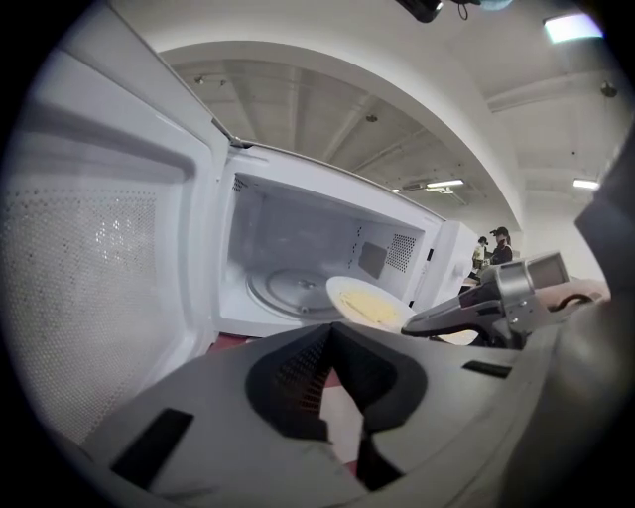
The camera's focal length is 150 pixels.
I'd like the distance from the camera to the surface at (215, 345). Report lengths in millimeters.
156 mm
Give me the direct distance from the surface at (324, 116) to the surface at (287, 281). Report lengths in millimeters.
3566 mm
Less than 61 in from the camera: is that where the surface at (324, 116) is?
Nope
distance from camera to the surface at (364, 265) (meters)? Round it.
0.38 m
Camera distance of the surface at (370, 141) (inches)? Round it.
116 in
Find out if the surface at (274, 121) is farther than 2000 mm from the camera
Yep
